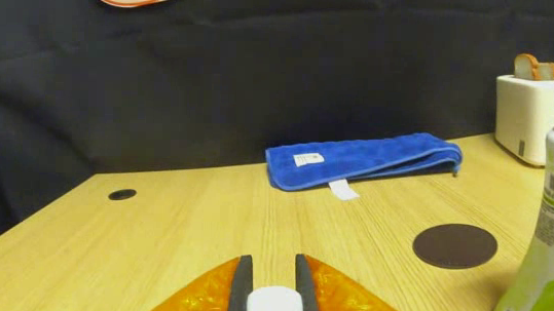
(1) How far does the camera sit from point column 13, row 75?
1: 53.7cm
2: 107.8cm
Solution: 1
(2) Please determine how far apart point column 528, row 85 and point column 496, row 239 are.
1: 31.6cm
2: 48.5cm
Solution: 1
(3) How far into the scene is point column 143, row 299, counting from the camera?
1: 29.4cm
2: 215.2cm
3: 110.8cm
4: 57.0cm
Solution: 1
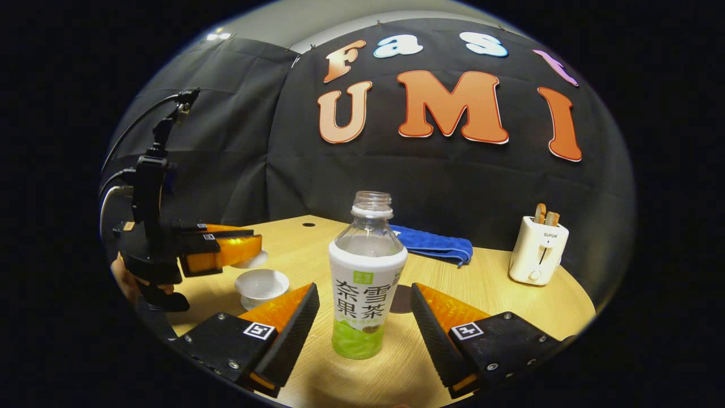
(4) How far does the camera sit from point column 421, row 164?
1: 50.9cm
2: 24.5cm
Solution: 1
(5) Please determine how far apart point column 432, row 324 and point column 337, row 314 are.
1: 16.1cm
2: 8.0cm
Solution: 2
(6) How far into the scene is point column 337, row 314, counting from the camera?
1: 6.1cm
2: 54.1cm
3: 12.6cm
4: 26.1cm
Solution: 3
